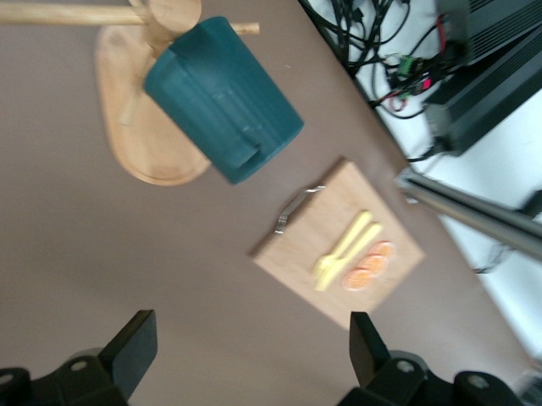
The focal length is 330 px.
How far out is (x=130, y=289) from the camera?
515 mm

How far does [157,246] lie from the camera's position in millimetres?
505

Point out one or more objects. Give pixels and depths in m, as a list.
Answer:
- cup (222, 98): 0.207 m

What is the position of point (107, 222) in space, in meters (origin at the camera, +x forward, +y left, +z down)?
(0.461, 0.235, 0.022)

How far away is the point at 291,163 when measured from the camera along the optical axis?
538mm

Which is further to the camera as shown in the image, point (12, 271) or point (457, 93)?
point (457, 93)

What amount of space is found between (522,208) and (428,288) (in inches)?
13.01

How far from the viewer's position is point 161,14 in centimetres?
15.3

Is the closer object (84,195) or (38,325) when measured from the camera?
(84,195)

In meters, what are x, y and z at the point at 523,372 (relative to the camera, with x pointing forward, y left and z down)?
(1.263, -0.968, 0.643)

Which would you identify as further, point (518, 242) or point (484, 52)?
point (484, 52)

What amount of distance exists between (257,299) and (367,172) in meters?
0.316

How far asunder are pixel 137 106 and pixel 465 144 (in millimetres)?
560

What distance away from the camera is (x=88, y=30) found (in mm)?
374

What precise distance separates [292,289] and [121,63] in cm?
45.9

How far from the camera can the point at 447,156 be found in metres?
0.672

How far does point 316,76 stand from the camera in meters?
0.498

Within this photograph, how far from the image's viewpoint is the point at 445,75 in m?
0.572
